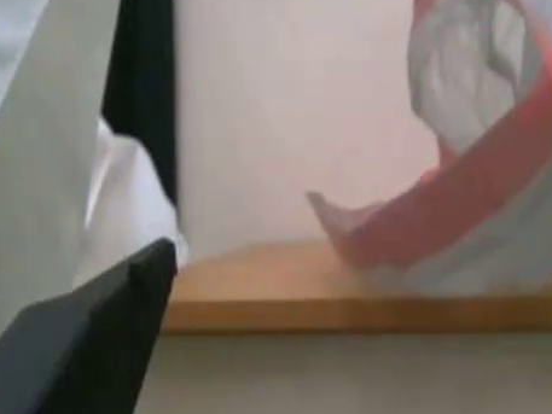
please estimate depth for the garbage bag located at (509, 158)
20.6 centimeters
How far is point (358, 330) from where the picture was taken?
29.7 centimeters
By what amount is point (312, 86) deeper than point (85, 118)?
45.4 centimeters
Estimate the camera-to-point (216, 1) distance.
68.5 centimeters
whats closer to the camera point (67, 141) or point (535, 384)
point (67, 141)
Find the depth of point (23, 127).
17.4 centimeters
